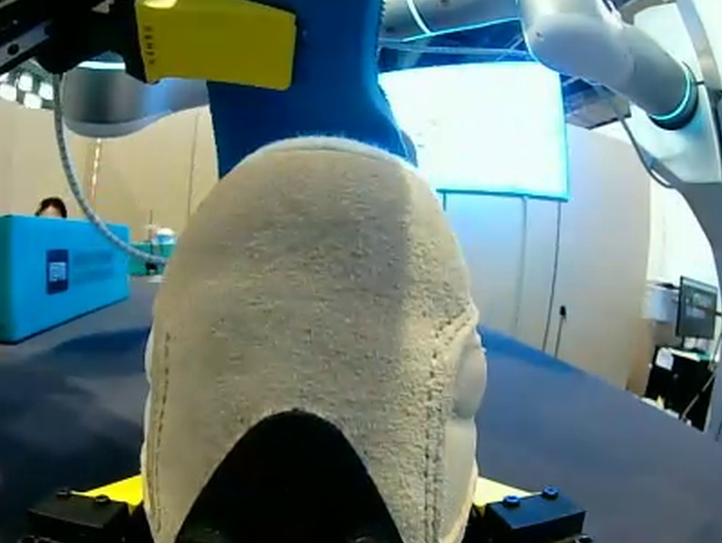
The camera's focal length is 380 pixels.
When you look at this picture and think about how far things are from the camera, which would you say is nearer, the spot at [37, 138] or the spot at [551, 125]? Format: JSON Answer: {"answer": "spot at [551, 125]"}
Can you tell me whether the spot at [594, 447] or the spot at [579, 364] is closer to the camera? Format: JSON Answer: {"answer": "spot at [594, 447]"}
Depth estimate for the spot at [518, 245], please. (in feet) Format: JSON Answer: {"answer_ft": 7.1}
